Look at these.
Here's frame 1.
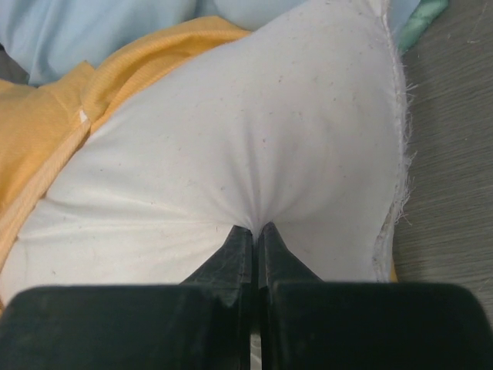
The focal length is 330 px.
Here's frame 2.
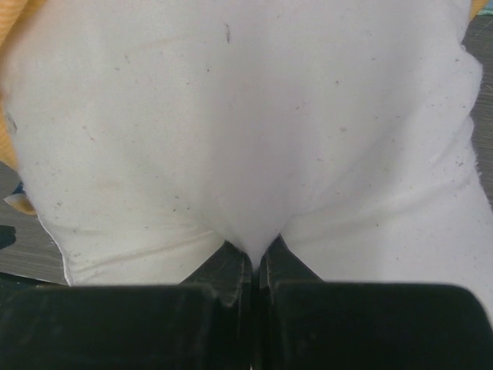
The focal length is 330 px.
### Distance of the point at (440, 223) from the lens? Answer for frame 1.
Close to 27 cm.

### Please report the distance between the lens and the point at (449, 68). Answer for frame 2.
It's about 14 cm away.

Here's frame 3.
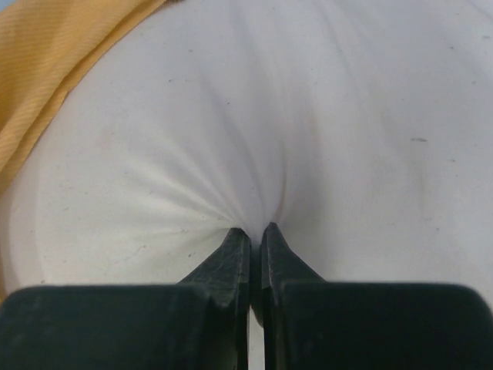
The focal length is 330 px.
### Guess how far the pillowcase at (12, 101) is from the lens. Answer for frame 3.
The depth is 20 cm.

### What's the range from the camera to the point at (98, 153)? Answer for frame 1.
Depth: 24 cm.

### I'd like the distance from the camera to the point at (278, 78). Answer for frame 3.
Maybe 18 cm.

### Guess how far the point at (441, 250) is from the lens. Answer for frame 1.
Somewhere near 27 cm.

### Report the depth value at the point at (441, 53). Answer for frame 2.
Close to 13 cm.

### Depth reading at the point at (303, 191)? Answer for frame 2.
I'd say 14 cm.

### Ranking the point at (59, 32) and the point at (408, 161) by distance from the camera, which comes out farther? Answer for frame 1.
the point at (59, 32)

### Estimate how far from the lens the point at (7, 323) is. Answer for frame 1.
About 3 cm.

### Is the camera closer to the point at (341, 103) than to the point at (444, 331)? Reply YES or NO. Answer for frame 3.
NO.

